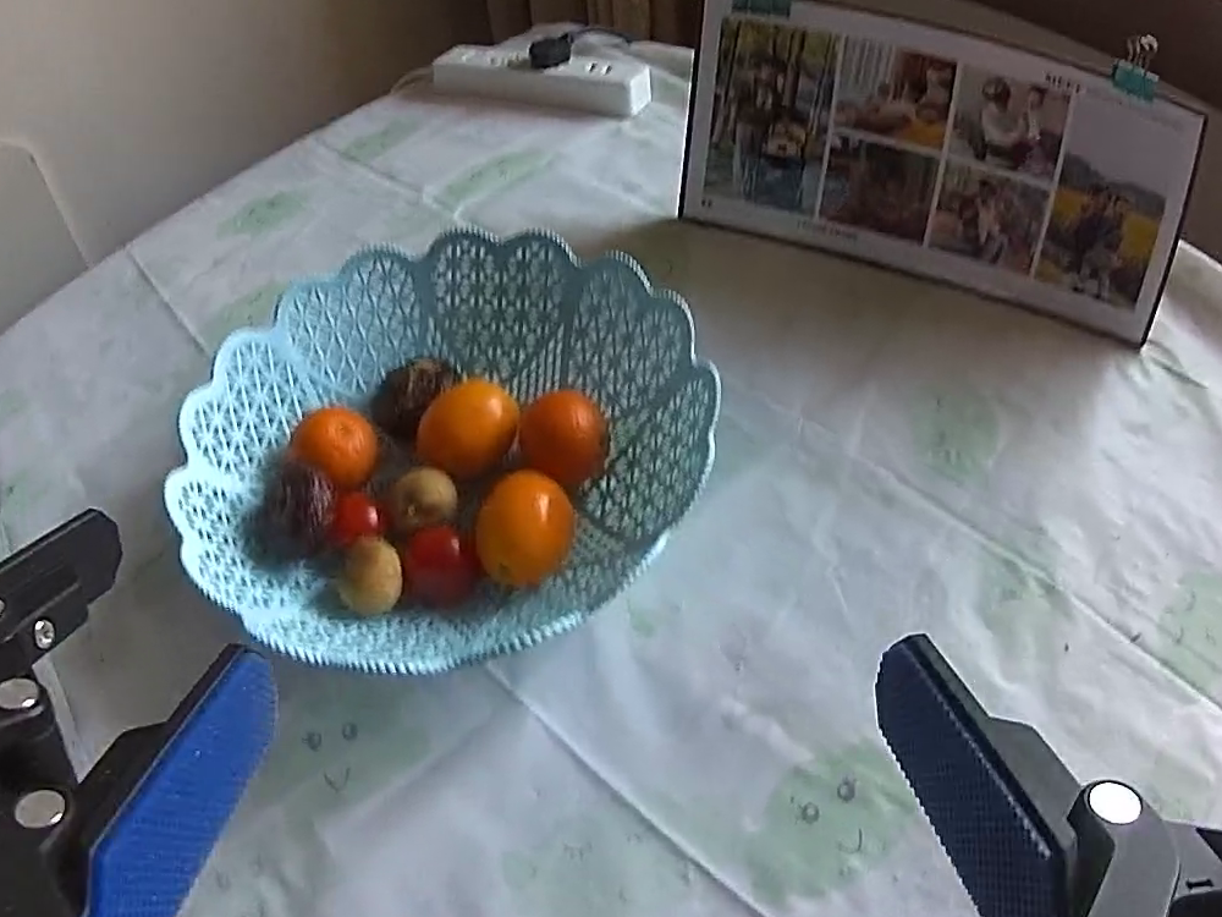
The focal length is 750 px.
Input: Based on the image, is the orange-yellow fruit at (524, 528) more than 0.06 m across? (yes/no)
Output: No
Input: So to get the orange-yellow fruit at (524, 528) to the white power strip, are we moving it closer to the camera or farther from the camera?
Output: Farther
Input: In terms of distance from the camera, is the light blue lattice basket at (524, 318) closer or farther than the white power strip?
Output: Closer
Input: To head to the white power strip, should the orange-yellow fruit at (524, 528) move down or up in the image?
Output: Up
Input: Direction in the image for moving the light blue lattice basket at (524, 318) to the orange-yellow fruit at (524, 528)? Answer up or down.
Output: Down
